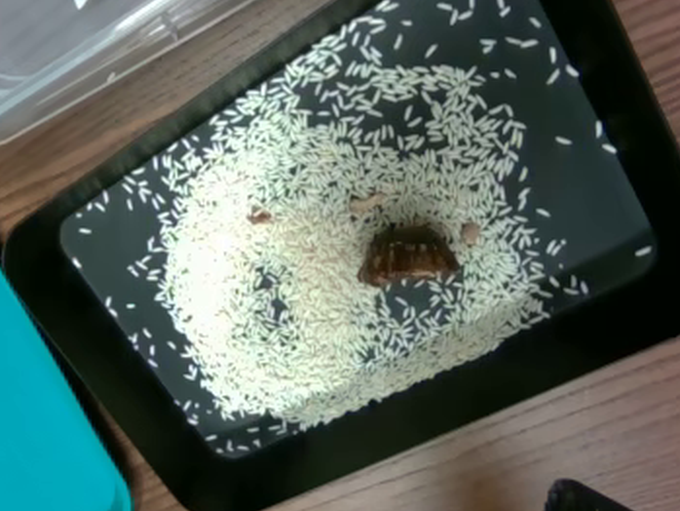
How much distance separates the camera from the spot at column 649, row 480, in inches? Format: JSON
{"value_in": 13.8}

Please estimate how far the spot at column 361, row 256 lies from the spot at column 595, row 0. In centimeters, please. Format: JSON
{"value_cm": 13.6}

